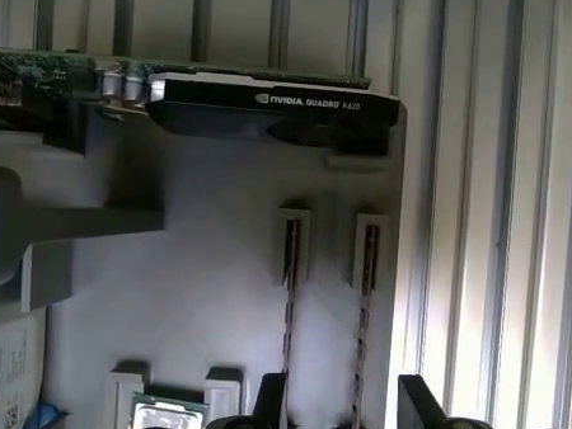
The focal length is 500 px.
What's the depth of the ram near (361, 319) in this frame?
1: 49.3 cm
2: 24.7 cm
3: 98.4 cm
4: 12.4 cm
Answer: 2
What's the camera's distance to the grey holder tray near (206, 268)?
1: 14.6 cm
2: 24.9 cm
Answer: 2
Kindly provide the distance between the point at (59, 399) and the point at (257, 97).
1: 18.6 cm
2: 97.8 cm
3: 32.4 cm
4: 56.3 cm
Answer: 1
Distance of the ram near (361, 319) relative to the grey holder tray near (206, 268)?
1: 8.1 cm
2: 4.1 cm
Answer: 1
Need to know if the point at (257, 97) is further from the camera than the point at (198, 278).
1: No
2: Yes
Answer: 1
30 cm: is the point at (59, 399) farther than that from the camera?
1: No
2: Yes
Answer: 1
